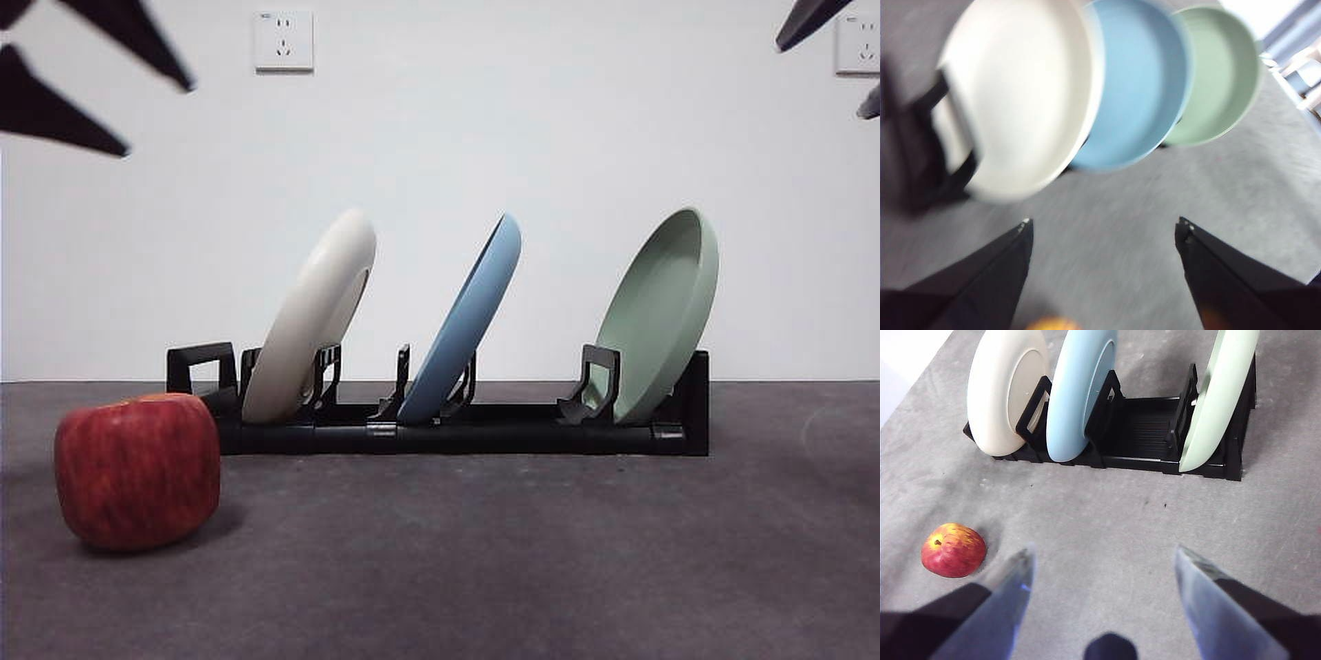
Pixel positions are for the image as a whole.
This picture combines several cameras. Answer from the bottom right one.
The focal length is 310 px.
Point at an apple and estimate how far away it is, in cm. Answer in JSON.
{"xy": [953, 549], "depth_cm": 39.5}
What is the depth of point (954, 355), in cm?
82.7
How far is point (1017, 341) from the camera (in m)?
0.377
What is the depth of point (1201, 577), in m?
0.104
